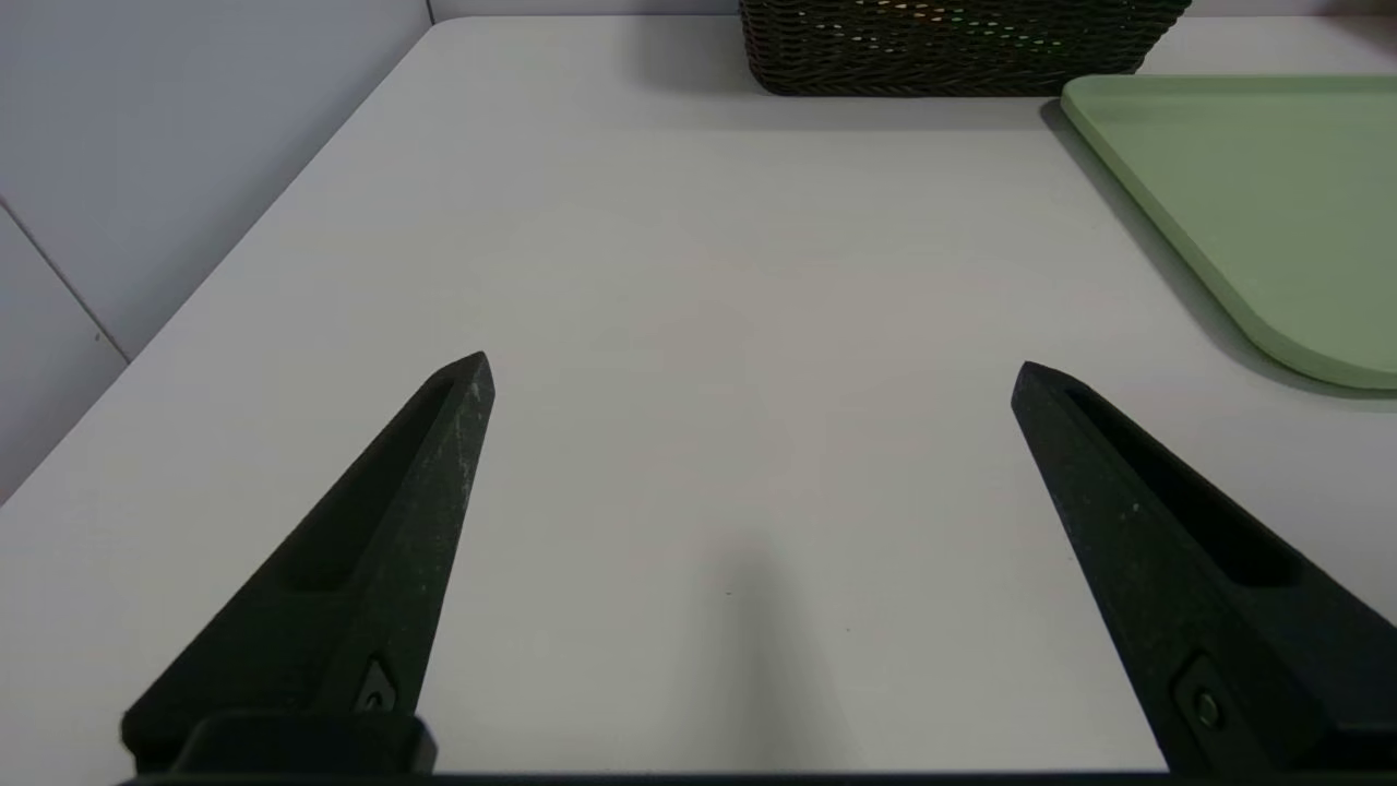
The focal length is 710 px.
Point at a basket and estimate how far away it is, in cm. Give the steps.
Location: (832, 47)
Opposite edges: (747, 48), (1149, 48)
Apparent size = 1149 - 747 = 402 px
Real size ~ 23.7 cm
Distance from the camera = focal length * real size / apparent size = 710 * 23.7 / 402 = 41.9 cm
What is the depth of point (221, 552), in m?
0.205
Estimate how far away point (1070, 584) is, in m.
0.194
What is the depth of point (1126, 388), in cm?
25.0
